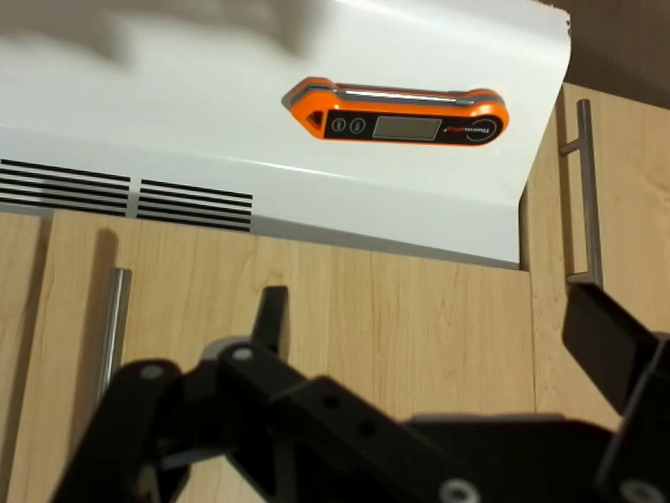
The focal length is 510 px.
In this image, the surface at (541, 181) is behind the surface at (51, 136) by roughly 128 millimeters.
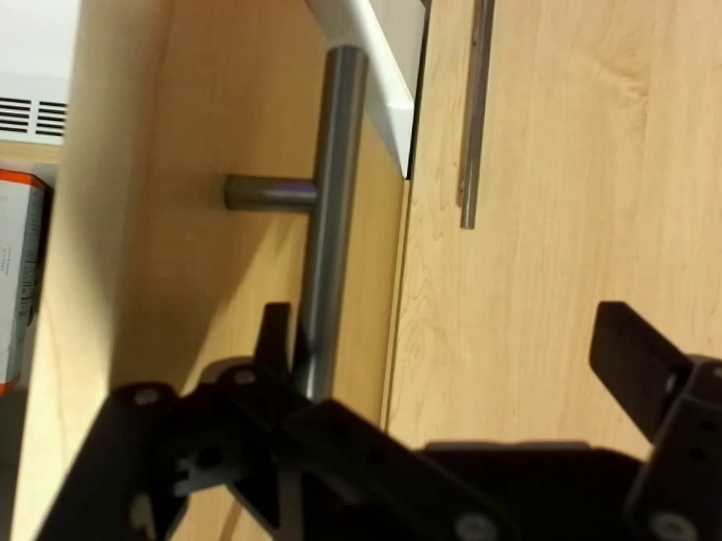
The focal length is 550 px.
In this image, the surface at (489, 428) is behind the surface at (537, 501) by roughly 377 millimeters.
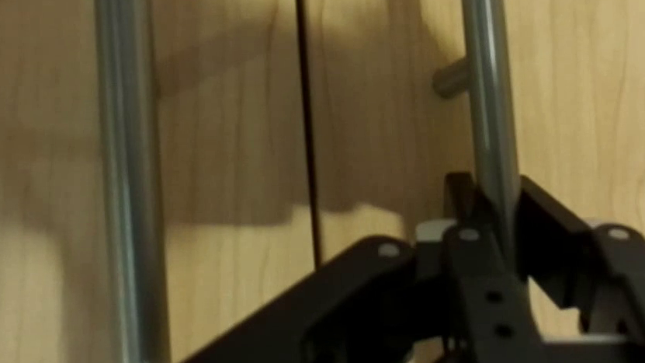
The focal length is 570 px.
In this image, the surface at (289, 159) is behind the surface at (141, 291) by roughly 38 millimeters.
